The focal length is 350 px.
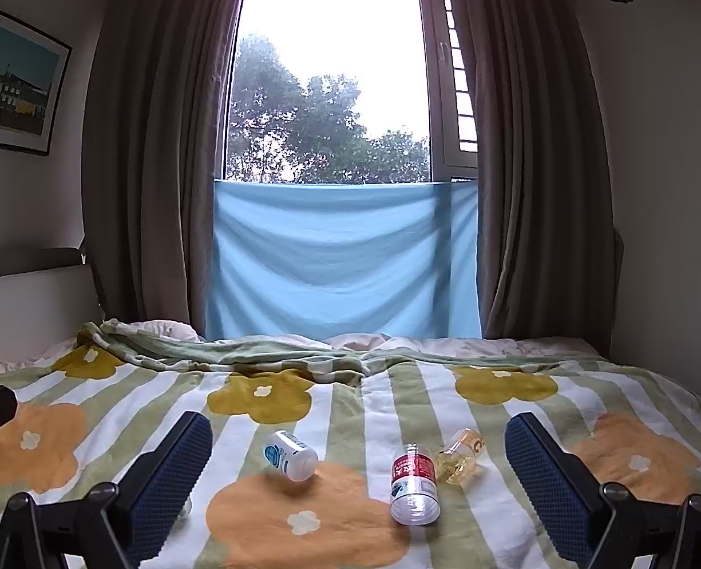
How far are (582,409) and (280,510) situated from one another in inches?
22.99

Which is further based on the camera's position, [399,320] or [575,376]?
[399,320]

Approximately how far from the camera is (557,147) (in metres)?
1.096

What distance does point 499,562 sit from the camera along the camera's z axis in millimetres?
281

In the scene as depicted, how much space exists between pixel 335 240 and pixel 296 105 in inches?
23.76

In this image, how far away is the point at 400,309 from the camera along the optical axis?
1364 mm

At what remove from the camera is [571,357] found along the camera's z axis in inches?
36.82

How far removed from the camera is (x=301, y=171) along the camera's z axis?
1.351m

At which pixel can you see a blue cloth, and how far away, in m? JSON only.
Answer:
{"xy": [344, 258], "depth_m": 1.346}

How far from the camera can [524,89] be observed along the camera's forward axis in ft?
3.454

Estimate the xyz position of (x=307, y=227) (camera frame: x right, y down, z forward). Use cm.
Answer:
(-16.4, -21.8, 133.7)

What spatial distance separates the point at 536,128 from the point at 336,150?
78.6 cm

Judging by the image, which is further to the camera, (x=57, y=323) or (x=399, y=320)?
(x=399, y=320)

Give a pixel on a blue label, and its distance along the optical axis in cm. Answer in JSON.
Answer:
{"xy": [272, 453], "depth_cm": 49.2}

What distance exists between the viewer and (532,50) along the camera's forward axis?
1.045 metres

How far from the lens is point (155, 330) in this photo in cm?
95.9

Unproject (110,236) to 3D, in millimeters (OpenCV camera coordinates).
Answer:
(-931, -209, 1133)

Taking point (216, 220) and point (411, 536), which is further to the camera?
point (216, 220)

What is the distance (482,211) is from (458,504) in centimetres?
102.3
